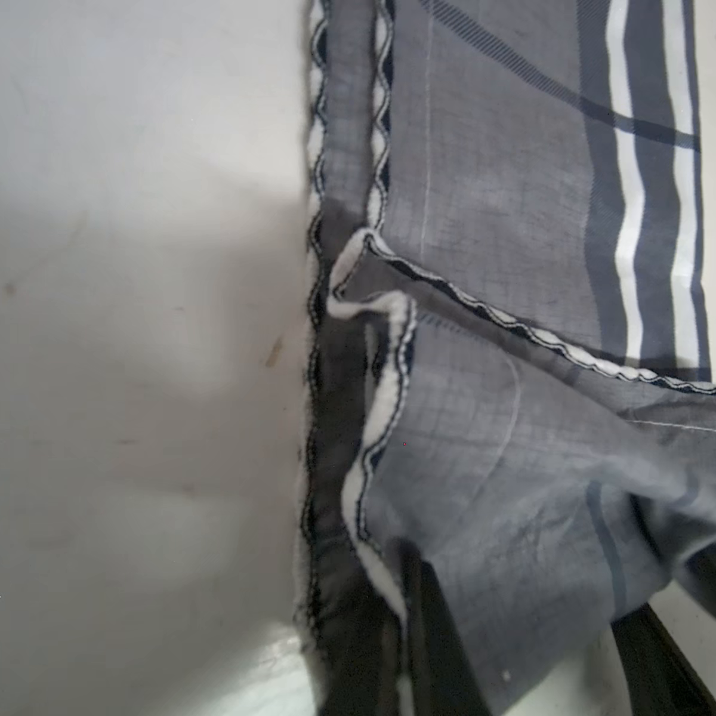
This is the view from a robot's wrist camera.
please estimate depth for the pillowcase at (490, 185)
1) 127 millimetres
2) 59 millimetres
1) 127 millimetres
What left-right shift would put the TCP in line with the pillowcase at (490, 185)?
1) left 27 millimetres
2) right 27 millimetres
2) right 27 millimetres
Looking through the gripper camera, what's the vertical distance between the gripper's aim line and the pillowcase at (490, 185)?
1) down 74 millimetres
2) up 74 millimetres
2) up 74 millimetres
